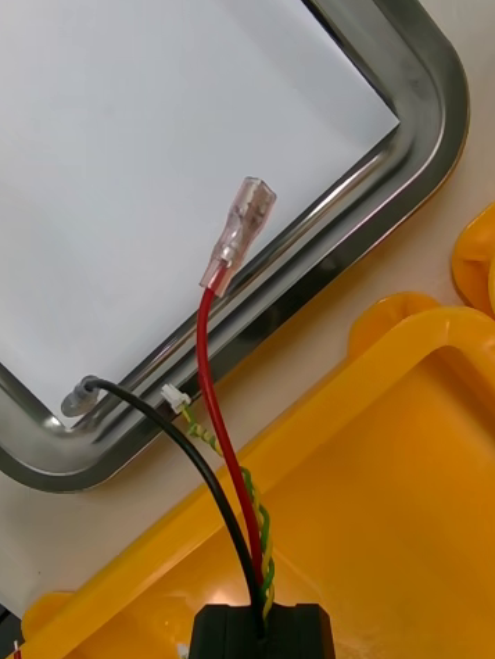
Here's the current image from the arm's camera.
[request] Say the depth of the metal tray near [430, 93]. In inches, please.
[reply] 8.2 in
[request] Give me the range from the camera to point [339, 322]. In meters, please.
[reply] 0.261 m
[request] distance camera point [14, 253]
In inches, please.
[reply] 10.1 in
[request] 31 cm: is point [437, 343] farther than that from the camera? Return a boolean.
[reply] false
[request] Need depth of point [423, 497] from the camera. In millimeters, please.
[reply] 277 mm
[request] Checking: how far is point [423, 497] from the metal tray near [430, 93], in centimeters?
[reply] 19.0 cm
